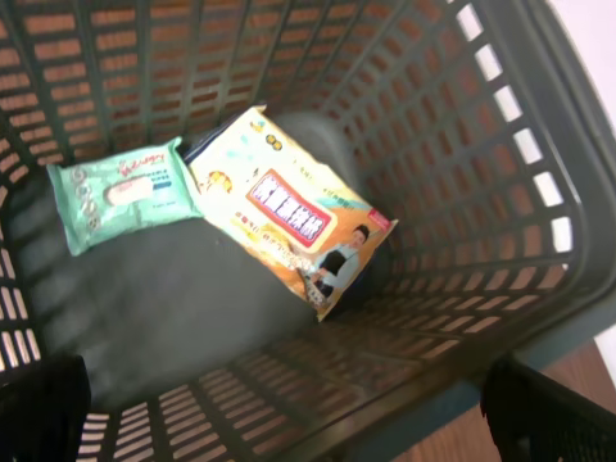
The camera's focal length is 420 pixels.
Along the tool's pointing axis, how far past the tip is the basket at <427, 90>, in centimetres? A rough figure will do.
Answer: Around 31 centimetres to go.
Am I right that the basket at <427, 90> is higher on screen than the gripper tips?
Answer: Yes.
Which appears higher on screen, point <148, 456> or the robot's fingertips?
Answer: The robot's fingertips are higher in the photo.
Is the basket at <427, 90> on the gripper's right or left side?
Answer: Pretty sure it's right.
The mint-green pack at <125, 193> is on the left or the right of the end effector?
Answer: Left!
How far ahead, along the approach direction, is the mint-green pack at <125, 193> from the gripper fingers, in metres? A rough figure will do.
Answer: Estimated 0.29 metres.
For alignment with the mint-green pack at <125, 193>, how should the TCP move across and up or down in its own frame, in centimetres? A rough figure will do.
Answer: Shift 15 centimetres to the left and 6 centimetres down.
